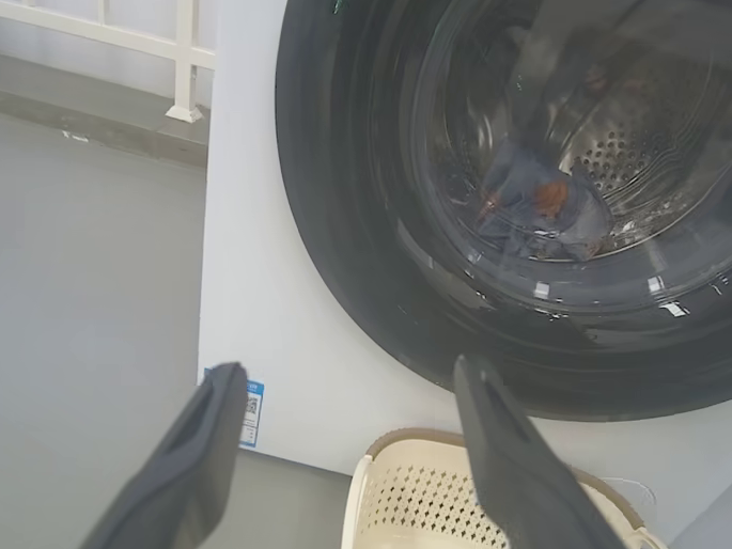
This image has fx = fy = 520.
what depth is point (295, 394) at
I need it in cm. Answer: 55.6 centimeters
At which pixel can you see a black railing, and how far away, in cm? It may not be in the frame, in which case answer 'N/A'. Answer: N/A
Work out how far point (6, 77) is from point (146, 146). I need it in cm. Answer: 41.8 centimeters
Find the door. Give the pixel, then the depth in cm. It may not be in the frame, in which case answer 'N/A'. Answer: (345, 174), 40.4 centimeters
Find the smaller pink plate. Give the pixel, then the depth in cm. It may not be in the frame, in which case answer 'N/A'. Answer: N/A
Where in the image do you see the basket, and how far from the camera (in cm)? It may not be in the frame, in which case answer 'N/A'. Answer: (420, 506), 58.1 centimeters
